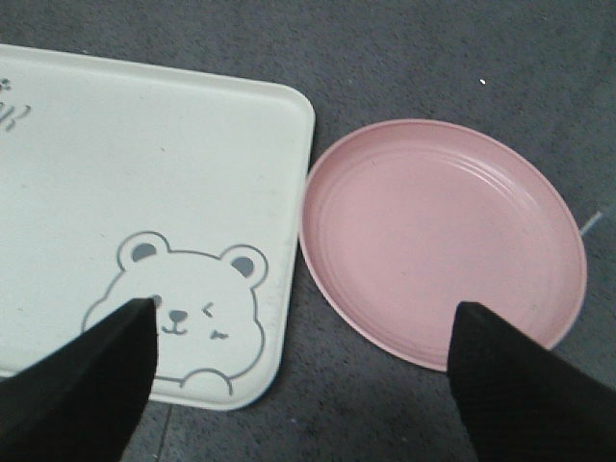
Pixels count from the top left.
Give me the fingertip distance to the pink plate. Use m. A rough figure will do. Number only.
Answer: 0.26
